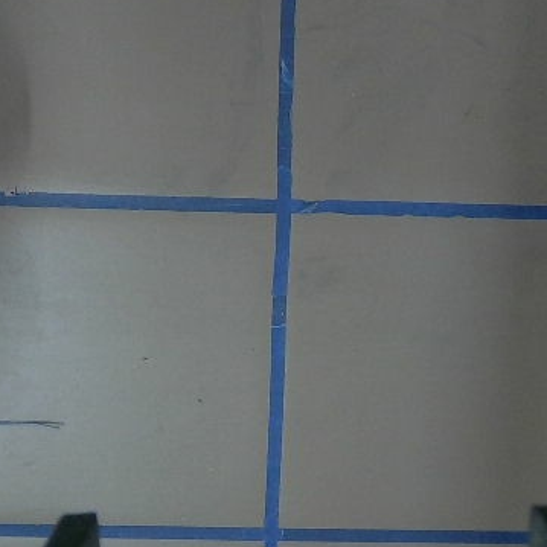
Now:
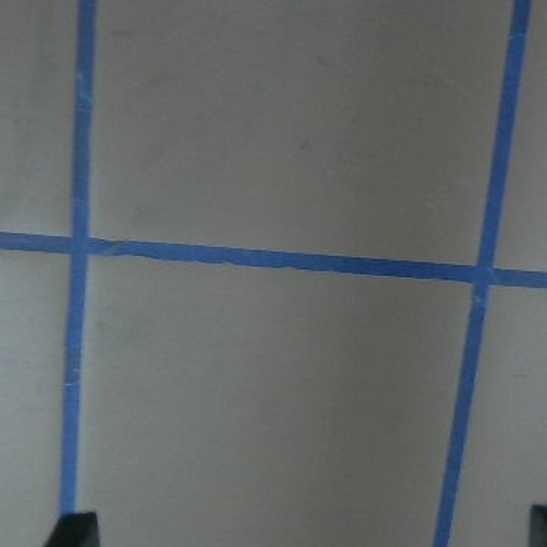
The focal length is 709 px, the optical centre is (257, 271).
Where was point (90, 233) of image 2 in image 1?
[293, 195]
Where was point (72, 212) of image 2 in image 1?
[278, 178]
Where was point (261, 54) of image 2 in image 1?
[431, 40]
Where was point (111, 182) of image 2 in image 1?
[311, 151]
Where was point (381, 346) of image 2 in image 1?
[539, 281]
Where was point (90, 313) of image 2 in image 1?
[293, 263]
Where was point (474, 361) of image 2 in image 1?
out of view
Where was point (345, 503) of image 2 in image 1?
[514, 423]
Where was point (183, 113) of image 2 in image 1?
[369, 92]
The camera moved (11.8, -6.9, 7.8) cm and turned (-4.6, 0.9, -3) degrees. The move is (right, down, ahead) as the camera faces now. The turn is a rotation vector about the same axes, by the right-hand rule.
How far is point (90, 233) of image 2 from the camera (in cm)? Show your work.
Match in image 1: (293, 195)
Lens distortion: small
Corrected for the turn = (293, 195) rotated by (4.6, -0.9, 3) degrees = (288, 139)
Shift in x = 288 - 90 = 198 px
Pixels from centre = 288 - 257 = 31 px
Depth = (focal length · move right - pixels from centre · move ahead) / shift = (709 · 11.8 - 31 · 7.8) / 198 = (8366.2 - 241.8) / 198 = 8124.4 / 198 = 41.0 cm
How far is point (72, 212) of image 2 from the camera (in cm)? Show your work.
Match in image 1: (278, 178)
Lens distortion: small
Corrected for the turn = (278, 178) rotated by (4.6, -0.9, 3) degrees = (273, 120)
Shift in x = 273 - 72 = 201 px
Pixels from centre = 273 - 257 = 16 px
Depth = (focal length · move right - pixels from centre · move ahead) / shift = (709 · 11.8 - 16 · 7.8) / 201 = (8366.2 - 124.8) / 201 = 8241.4 / 201 = 41.0 cm
